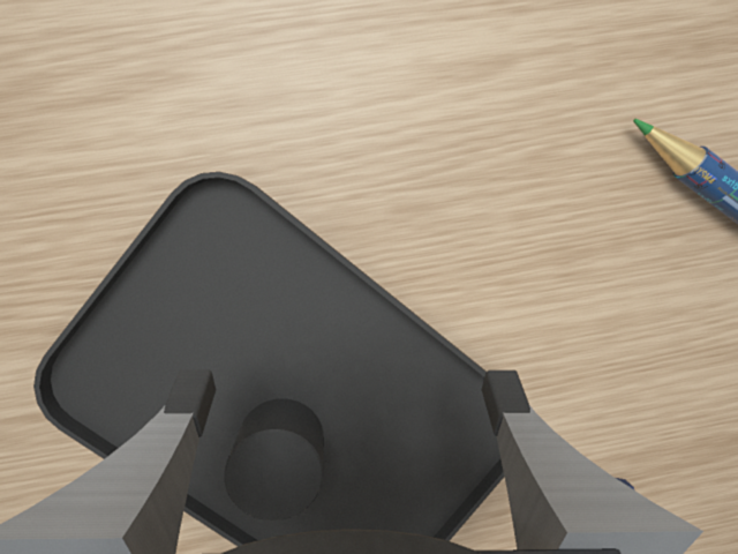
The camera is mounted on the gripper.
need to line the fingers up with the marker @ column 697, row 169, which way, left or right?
Hmm, right.
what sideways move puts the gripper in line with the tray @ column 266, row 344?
That's 3.8 cm left.
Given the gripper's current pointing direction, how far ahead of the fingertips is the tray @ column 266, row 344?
Roughly 5.7 cm.
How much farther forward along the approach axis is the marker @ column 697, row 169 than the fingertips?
About 9.2 cm, forward only.
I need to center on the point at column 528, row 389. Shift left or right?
The point at column 528, row 389? right.
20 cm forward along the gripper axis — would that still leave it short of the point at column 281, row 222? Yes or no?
No.
